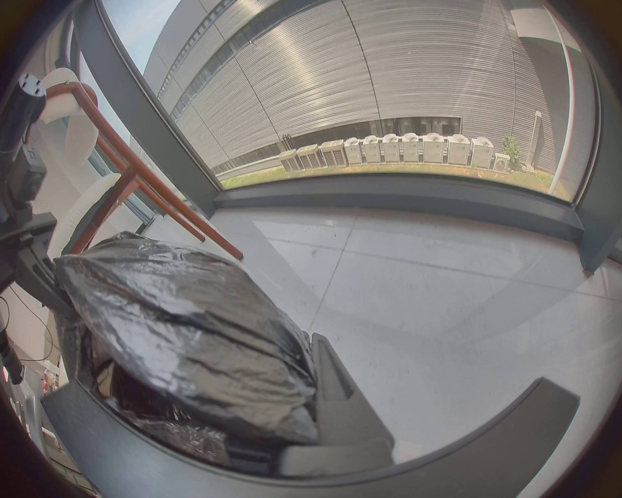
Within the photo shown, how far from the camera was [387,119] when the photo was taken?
294 millimetres

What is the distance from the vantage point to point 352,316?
0.289 metres

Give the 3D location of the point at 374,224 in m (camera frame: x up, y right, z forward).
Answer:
(0.060, 0.157, 0.390)

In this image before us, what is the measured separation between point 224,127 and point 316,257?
22.40 inches

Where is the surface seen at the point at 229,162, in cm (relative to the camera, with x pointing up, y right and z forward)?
(37.5, -34.6, 63.6)

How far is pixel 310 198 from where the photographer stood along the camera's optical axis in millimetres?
492

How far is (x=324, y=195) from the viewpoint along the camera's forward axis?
46.0cm

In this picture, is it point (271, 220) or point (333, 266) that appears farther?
point (271, 220)

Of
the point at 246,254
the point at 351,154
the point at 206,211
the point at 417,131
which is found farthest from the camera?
the point at 206,211

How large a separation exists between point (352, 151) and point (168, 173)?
0.799 metres

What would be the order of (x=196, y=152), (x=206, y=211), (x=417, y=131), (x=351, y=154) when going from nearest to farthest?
(x=417, y=131) → (x=351, y=154) → (x=196, y=152) → (x=206, y=211)

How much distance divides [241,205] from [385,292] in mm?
660

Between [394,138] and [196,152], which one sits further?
[196,152]

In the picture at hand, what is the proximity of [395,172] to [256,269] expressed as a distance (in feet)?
1.497

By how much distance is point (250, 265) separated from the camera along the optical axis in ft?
1.547

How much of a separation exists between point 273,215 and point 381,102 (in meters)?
0.459

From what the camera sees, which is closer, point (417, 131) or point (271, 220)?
point (417, 131)

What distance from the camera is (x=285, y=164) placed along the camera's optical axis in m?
0.536

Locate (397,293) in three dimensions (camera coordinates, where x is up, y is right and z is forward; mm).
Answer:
(-80, 159, 280)

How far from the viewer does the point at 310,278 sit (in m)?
0.371

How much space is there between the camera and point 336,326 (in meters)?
0.288

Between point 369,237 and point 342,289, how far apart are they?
0.138 meters

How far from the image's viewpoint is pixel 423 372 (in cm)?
19.0
